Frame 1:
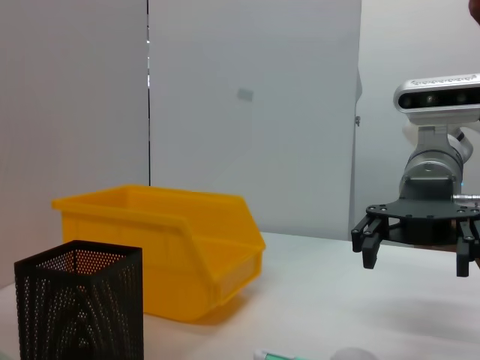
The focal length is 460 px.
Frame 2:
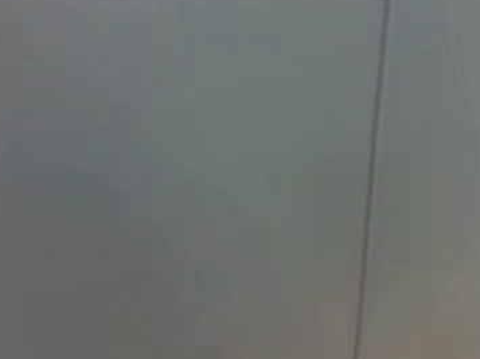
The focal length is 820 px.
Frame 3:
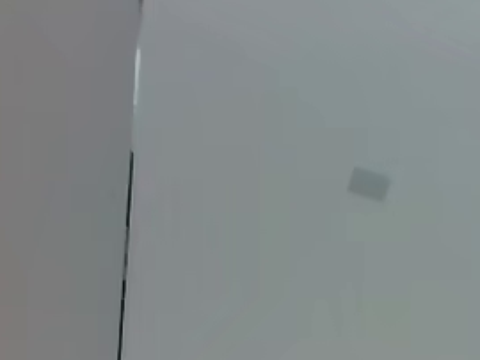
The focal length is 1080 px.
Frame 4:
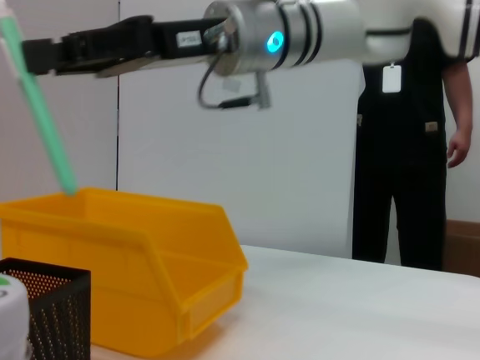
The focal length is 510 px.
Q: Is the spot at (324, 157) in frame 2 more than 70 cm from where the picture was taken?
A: no
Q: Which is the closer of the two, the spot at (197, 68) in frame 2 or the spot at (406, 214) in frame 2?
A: spot at (197, 68) in frame 2
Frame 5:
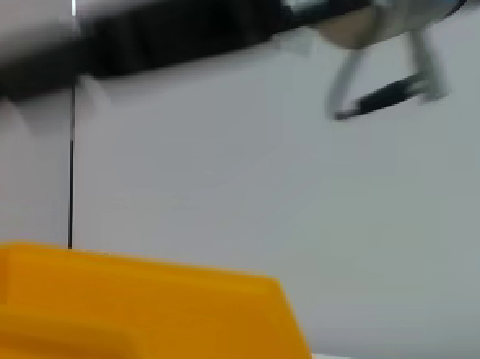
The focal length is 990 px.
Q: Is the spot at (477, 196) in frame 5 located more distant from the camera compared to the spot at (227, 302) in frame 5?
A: yes
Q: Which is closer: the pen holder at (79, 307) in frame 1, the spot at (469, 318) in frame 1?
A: pen holder at (79, 307) in frame 1
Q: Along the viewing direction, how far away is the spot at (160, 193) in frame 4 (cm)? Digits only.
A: 88.4
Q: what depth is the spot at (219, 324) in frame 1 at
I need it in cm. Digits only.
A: 49.8
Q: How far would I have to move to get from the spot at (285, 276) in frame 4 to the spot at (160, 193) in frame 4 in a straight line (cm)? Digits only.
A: 29.4
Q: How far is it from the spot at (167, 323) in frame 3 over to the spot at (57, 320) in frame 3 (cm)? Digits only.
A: 11.8
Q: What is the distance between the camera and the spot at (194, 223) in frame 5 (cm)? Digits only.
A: 87.4
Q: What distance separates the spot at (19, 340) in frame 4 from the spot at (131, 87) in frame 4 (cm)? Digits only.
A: 77.5
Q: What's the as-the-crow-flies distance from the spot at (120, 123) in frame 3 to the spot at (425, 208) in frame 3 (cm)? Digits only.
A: 25.0
